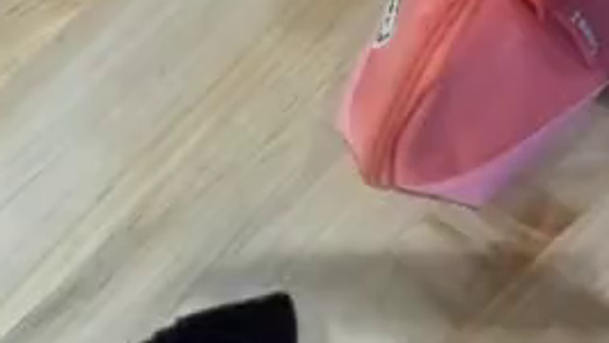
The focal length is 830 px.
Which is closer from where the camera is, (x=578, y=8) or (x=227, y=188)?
(x=578, y=8)

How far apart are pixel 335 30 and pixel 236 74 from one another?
4.9 centimetres

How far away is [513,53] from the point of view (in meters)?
0.301

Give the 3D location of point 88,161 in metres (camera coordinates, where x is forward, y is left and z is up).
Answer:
(0.390, 0.101, 0.004)

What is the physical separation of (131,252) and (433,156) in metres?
0.149

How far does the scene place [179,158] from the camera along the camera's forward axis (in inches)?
15.18

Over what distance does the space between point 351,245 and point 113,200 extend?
0.368 feet

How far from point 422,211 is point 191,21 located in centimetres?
14.0

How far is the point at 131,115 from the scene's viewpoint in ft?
1.286

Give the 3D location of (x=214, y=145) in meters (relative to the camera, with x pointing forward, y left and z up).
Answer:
(0.385, 0.042, 0.012)

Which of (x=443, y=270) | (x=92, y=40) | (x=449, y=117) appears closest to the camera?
(x=449, y=117)

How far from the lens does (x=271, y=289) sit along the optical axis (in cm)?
36.8

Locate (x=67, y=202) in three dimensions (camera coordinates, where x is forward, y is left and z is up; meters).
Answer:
(0.387, 0.110, -0.015)

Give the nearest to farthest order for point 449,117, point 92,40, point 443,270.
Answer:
point 449,117 → point 443,270 → point 92,40

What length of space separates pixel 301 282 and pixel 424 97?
0.364 feet

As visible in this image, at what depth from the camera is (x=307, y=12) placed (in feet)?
1.289

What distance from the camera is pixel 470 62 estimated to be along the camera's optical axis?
0.298 m

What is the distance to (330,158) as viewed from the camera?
0.378 metres

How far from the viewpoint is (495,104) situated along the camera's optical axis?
1.011ft

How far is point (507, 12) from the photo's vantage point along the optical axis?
29.4 cm

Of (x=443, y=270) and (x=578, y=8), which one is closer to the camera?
(x=578, y=8)

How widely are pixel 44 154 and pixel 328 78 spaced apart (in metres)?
0.137

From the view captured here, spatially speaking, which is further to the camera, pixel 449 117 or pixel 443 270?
pixel 443 270
